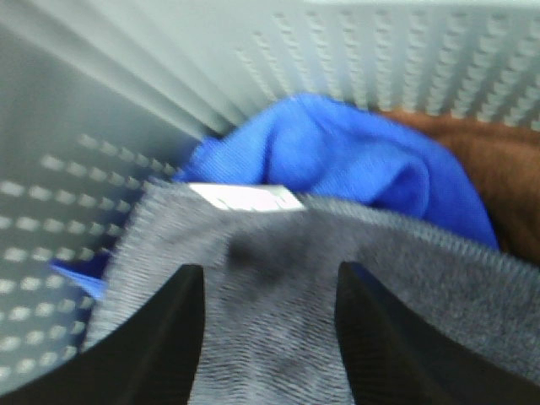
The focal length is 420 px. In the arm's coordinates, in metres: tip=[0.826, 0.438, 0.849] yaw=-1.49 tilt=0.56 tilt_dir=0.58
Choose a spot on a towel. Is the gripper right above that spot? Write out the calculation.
Towel: at (278, 295)
Where the gripper would land: (289, 283)
Gap right in the picture ≈ -0.003 m
Gap up in the picture ≈ -0.005 m
Picture right, in the arm's axes = (cos(yaw), sin(yaw)) = (cos(-1.49), sin(-1.49)) = (0.081, -0.997)
Picture up, in the arm's axes = (-sin(yaw), cos(yaw)) = (0.997, 0.081)
Move = gap right · picture right + gap up · picture up = -0.003 · (0.081, -0.997) + (-0.005) · (0.997, 0.081) = (-0.005, 0.003) m
New position = tip + move = (0.826, 0.438) + (-0.005, 0.003) = (0.821, 0.441) m
Distance to move = √((-0.005)² + 0.003²) = 0.006 m
Lined up (within 0.02 m)? 0.006 < 0.02, so yes
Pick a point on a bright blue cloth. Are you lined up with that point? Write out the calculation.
Bright blue cloth: at (353, 160)
Where the gripper would land: (289, 283)
Gap right in the picture ≈ 0.022 m
Gap up in the picture ≈ 0.045 m
Picture right, in the arm's axes = (cos(yaw), sin(yaw)) = (cos(-1.49), sin(-1.49)) = (0.081, -0.997)
Picture up, in the arm's axes = (-sin(yaw), cos(yaw)) = (0.997, 0.081)
Move = gap right · picture right + gap up · picture up = 0.022 · (0.081, -0.997) + 0.045 · (0.997, 0.081) = (0.047, -0.018) m
New position = tip + move = (0.826, 0.438) + (0.047, -0.018) = (0.873, 0.420) m
Distance to move = √(0.047² + (-0.018)²) = 0.050 m
Lined up (within 0.02 m)? 0.050 ≥ 0.02, so no
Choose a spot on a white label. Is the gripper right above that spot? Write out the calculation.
White label: at (245, 197)
Where the gripper would land: (289, 283)
Gap right in the picture ≈ -0.015 m
Gap up in the picture ≈ 0.029 m
Picture right, in the arm's axes = (cos(yaw), sin(yaw)) = (cos(-1.49), sin(-1.49)) = (0.081, -0.997)
Picture up, in the arm's axes = (-sin(yaw), cos(yaw)) = (0.997, 0.081)
Move = gap right · picture right + gap up · picture up = -0.015 · (0.081, -0.997) + 0.029 · (0.997, 0.081) = (0.028, 0.017) m
New position = tip + move = (0.826, 0.438) + (0.028, 0.017) = (0.854, 0.455) m
Distance to move = √(0.028² + 0.017²) = 0.033 m
Lined up (within 0.02 m)? 0.033 ≥ 0.02, so no
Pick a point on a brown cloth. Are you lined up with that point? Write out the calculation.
Brown cloth: at (488, 160)
Where the gripper would land: (289, 283)
Gap right in the picture ≈ 0.074 m
Gap up in the picture ≈ 0.048 m
Picture right, in the arm's axes = (cos(yaw), sin(yaw)) = (cos(-1.49), sin(-1.49)) = (0.081, -0.997)
Picture up, in the arm's axes = (-sin(yaw), cos(yaw)) = (0.997, 0.081)
Move = gap right · picture right + gap up · picture up = 0.074 · (0.081, -0.997) + 0.048 · (0.997, 0.081) = (0.054, -0.070) m
New position = tip + move = (0.826, 0.438) + (0.054, -0.070) = (0.880, 0.368) m
Distance to move = √(0.054² + (-0.070)²) = 0.088 m
Lined up (within 0.02 m)? 0.088 ≥ 0.02, so no
